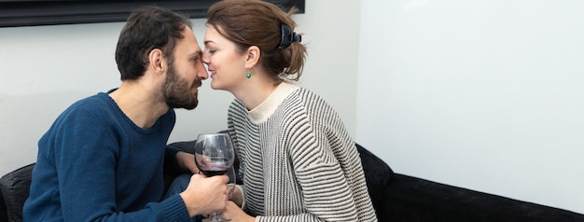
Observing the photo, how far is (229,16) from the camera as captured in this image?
5.85ft

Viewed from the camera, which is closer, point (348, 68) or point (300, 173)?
point (300, 173)

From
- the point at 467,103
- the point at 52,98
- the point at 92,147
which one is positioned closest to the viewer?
the point at 92,147

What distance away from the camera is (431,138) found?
8.64 feet

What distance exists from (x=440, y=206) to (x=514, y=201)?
7.8 inches

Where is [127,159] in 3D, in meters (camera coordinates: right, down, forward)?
(-0.39, 0.11, 1.71)

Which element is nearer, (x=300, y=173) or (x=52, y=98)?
(x=300, y=173)

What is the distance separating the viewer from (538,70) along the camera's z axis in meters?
2.25

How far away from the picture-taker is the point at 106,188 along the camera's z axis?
1.58 m

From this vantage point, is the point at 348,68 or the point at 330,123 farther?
the point at 348,68

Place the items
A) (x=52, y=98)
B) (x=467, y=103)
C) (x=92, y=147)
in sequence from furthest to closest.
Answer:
(x=467, y=103) > (x=52, y=98) > (x=92, y=147)

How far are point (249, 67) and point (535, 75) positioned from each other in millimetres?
982

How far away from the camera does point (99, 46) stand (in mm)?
2135

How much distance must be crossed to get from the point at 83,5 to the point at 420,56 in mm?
1203

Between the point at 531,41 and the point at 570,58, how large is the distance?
5.5 inches

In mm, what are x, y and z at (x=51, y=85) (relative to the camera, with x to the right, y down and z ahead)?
(-682, -73, 2059)

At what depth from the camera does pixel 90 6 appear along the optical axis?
2051mm

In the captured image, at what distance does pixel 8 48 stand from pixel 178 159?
54 centimetres

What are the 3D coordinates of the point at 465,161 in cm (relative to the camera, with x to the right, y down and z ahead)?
(61, 18, 253)

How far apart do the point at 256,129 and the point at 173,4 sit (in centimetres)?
57

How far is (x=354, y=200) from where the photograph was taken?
6.01 feet

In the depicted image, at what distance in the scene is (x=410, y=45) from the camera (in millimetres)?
2645

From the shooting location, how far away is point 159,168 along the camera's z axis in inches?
73.9
